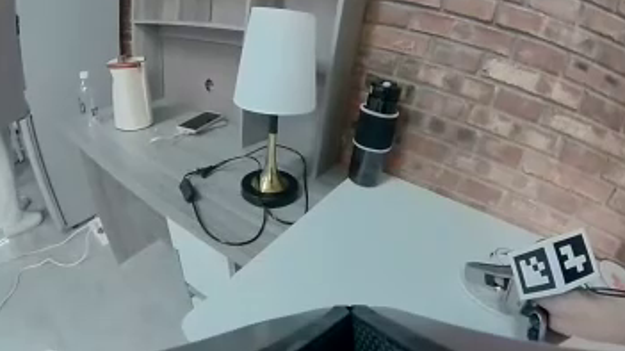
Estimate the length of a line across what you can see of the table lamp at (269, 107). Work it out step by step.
True size ≈ 12.9 cm
Opposite edges: (241, 107), (314, 107)
Size in pixels = 314 − 241 = 73 px
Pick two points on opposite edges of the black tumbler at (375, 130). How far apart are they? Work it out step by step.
True size ≈ 25.1 cm
Opposite edges: (364, 186), (385, 81)
Size in pixels = √((385 − 364)² + (186 − 81)²) = 107 px
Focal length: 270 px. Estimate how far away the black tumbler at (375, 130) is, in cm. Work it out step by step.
Depth = focal length × true size ÷ size in pixels = 270 × 25.1 ÷ 107 = 63.3 cm
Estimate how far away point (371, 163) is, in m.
0.63
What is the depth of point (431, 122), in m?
0.65
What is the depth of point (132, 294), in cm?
96.8
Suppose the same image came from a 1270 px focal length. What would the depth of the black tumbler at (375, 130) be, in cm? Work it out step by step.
Depth = focal length × true size ÷ size in pixels = 1270 × 25.1 ÷ 107 = 297.9 cm
